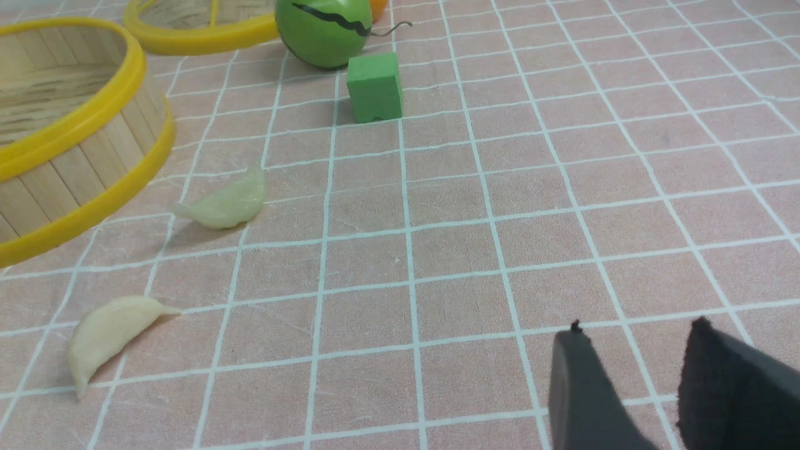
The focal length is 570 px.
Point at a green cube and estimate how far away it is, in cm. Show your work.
Location: (373, 69)
Endpoints: (370, 55), (379, 119)
Apparent size = sqrt((379 - 370)^2 + (119 - 55)^2) = 65 px
True size ≈ 4.6 cm
Distance from the camera = focal length * true size / apparent size = 570 * 4.6 / 65 = 40.3 cm
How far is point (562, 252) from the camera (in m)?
0.298
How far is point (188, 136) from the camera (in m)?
0.423
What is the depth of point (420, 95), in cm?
42.8
